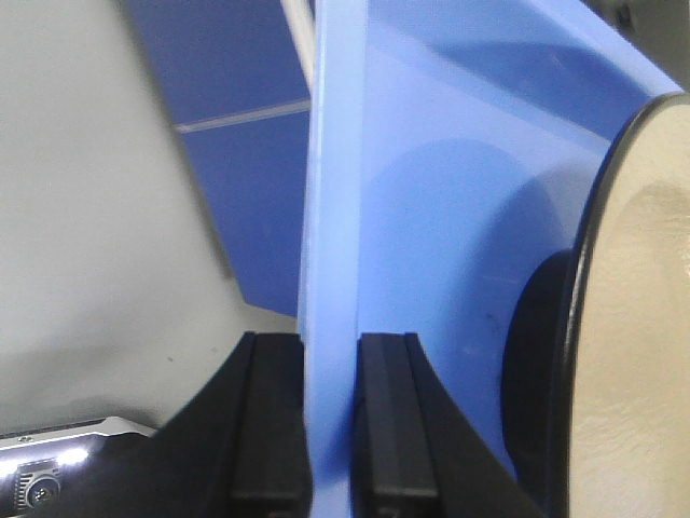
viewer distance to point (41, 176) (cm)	100
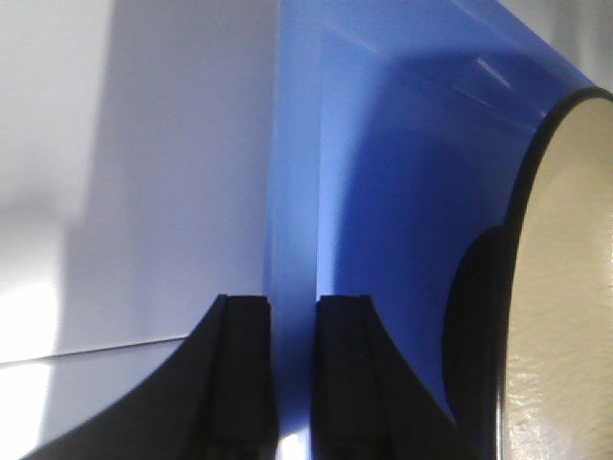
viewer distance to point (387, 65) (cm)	22
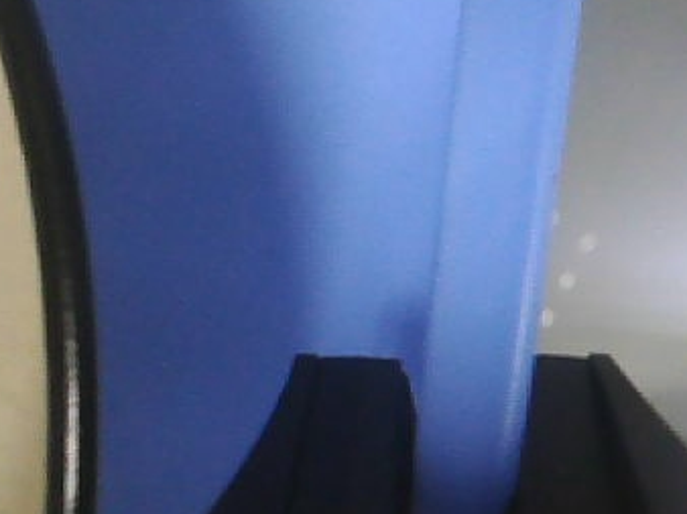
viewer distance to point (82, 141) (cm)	18
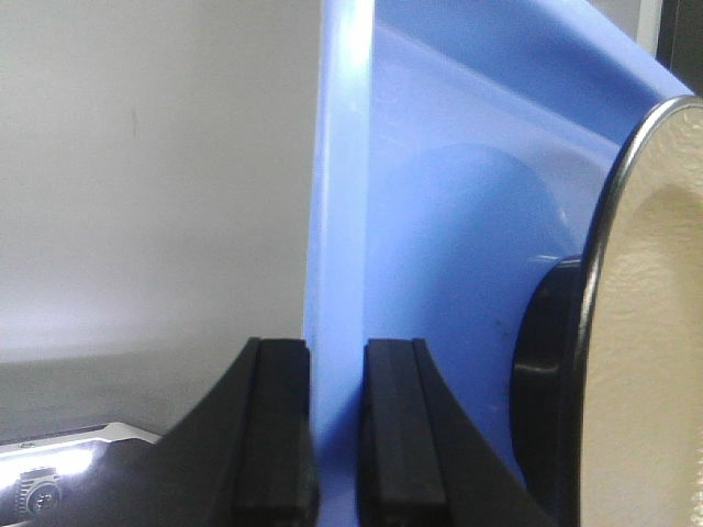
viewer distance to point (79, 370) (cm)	106
